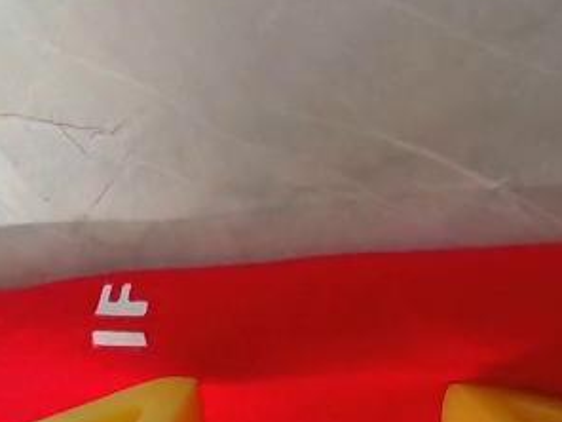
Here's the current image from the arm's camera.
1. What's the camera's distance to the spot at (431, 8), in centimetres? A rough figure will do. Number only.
7
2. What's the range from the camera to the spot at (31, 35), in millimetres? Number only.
94
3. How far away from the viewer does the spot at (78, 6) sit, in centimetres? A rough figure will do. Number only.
9
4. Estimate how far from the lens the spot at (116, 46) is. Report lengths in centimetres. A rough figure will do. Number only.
9
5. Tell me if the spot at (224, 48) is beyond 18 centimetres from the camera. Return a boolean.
False
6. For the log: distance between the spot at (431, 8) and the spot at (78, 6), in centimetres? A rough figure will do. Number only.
4
